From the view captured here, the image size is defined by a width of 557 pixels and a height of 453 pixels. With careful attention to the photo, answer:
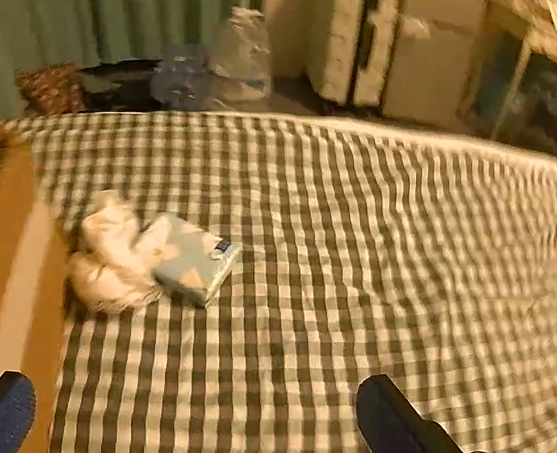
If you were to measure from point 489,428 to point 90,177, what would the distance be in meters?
0.399

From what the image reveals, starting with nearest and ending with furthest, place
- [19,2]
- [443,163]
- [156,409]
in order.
[156,409], [443,163], [19,2]

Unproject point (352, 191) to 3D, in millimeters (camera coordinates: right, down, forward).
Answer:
(71, -33, 381)

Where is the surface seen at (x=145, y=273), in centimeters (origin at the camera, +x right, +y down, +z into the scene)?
(-9.2, 3.3, 26.9)

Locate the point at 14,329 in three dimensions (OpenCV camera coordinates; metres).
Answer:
(-0.123, 0.047, 0.155)

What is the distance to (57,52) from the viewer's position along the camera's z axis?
4.805ft

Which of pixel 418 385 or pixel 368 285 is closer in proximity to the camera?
pixel 418 385

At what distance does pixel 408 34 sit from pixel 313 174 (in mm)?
1340

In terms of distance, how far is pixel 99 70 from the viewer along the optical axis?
1.770 meters

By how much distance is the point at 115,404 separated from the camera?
22.1 cm

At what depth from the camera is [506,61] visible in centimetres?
157.2

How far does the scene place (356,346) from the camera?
0.917 feet

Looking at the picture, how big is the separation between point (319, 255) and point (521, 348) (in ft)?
0.657

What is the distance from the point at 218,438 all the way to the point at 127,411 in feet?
0.198

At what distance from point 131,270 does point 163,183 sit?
0.115 m

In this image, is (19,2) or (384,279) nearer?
(384,279)

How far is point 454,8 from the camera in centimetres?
134.3

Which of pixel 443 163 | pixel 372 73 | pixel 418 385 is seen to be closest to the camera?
pixel 418 385

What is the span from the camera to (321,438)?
22.9cm

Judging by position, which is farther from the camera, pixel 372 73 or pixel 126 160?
pixel 372 73

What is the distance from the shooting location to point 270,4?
5.436 ft

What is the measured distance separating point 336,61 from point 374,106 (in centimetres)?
28.3

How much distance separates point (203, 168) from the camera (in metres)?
0.369
